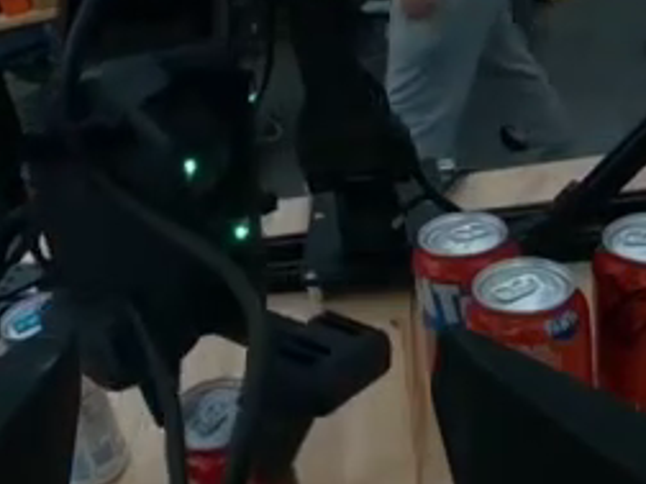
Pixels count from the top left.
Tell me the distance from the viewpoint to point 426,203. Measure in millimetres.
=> Estimated at 767 mm.
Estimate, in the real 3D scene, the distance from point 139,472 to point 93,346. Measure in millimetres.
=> That's roughly 284 mm.
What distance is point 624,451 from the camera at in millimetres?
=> Its depth is about 77 mm.
